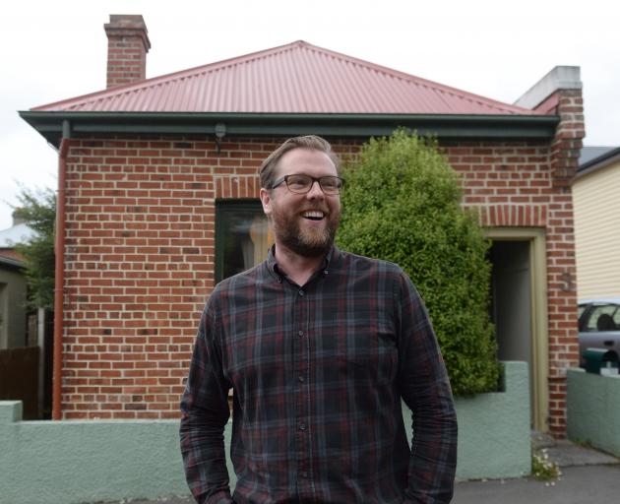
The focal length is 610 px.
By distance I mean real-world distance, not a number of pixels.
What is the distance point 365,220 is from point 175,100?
9.34 feet

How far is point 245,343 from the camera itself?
2.04 m

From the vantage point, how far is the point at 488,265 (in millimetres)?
5117

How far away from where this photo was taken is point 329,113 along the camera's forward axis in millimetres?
5980

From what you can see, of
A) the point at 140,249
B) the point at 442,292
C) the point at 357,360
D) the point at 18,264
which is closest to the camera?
the point at 357,360

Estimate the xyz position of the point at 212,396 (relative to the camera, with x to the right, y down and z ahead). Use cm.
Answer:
(-35, 52, 216)

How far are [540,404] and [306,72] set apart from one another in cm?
497

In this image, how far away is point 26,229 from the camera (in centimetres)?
1841

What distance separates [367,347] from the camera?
1938 mm

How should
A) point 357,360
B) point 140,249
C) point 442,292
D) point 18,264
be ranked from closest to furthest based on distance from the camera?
point 357,360 → point 442,292 → point 140,249 → point 18,264

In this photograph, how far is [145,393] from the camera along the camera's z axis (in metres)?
5.92

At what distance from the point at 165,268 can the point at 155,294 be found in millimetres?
283

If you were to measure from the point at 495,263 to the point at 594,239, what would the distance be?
11308mm

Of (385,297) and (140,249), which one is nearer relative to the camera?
(385,297)

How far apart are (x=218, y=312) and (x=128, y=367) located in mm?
4149

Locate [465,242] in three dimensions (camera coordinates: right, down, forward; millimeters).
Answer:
(1271, -77, 4965)

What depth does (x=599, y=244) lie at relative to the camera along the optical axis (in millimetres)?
17141

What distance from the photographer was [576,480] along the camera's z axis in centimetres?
508

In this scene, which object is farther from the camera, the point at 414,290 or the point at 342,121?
the point at 342,121

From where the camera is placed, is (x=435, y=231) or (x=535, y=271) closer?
(x=435, y=231)

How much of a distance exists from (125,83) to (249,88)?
271 centimetres

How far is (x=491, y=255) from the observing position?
308 inches

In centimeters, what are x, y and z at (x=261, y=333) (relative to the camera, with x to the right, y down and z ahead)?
(-16, 27, 203)
